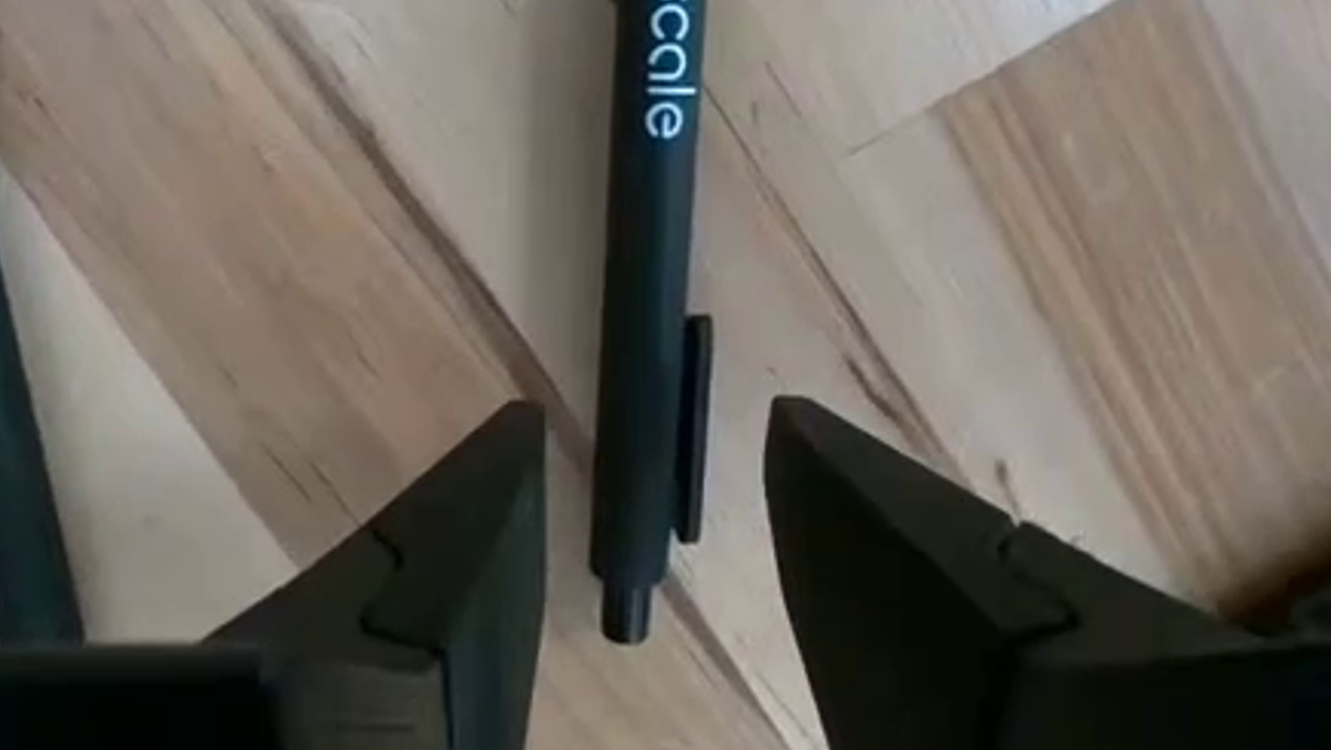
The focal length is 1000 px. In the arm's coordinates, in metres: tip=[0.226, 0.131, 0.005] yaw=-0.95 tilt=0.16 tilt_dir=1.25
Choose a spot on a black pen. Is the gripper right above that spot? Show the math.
Black pen: at (653, 179)
Going straight down, the gripper lands at: (671, 406)
Error right in the image: about -0.002 m
Error up in the image: about 0.028 m
Image right, in the arm's axes = (cos(yaw), sin(yaw)) = (cos(-0.95), sin(-0.95)) = (0.582, -0.813)
Image up, in the arm's axes = (-sin(yaw), cos(yaw)) = (0.813, 0.582)
Move = error right * image right + error up * image up = -0.002 * (0.582, -0.813) + 0.028 * (0.813, 0.582) = (0.022, 0.018) m
Goal = tip + move = (0.226, 0.131) + (0.022, 0.018) = (0.248, 0.149) m
Length of the move = sqrt(0.022^2 + 0.018^2) = 0.028 m
Lined up (within 0.02 m)? 0.028 >= 0.02, so no
